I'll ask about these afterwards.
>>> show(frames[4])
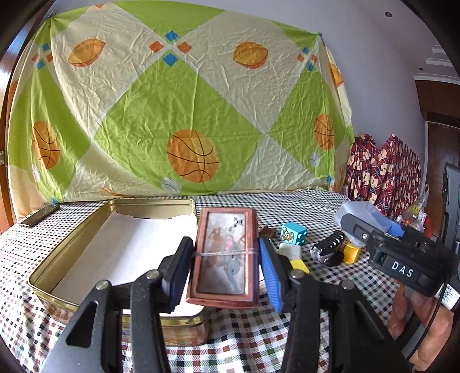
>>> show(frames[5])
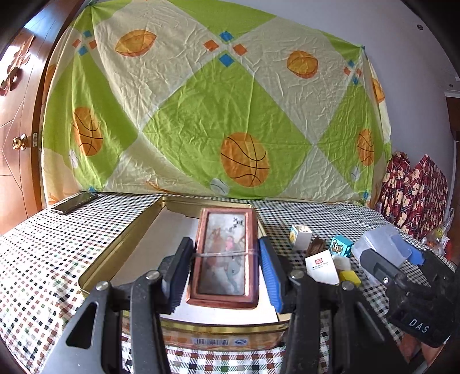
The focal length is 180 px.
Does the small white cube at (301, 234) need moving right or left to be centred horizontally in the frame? Left
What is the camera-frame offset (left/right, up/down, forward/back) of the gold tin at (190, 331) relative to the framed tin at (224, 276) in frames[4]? 0.026 m left / 0.057 m down / 0.008 m forward
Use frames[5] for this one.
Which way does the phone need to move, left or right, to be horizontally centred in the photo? Right
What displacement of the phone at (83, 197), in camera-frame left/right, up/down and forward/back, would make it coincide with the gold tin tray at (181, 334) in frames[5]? 0.387 m right / 0.102 m down / 0.299 m back
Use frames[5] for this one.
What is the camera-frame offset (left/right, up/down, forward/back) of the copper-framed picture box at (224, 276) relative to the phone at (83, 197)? 0.420 m right / 0.043 m down / 0.303 m back
